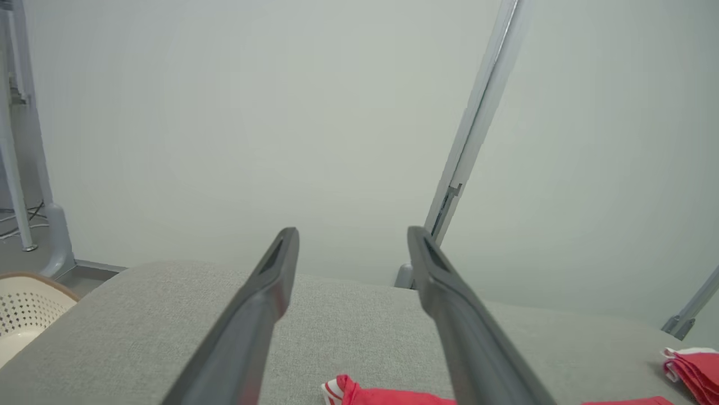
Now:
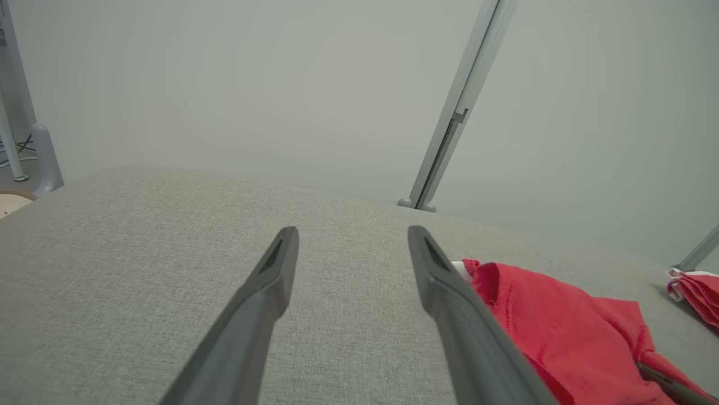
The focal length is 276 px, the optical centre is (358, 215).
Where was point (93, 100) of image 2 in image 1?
[108, 184]
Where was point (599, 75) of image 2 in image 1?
[580, 150]
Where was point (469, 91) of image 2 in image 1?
[461, 169]
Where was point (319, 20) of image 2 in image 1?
[323, 114]
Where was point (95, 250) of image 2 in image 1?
[130, 389]
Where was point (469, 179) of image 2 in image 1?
[466, 245]
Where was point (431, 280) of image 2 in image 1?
on the gripper
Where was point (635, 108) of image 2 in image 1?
[616, 176]
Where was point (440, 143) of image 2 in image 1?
[436, 214]
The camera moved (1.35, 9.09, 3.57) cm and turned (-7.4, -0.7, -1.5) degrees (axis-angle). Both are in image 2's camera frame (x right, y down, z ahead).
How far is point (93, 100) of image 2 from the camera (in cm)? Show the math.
Match in image 1: (108, 184)
Lens distortion: too large to triangulate
Depth ≈ 60.9 cm
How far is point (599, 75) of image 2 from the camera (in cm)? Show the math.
Match in image 1: (580, 150)
Lens distortion: too large to triangulate
Depth ≈ 61.9 cm
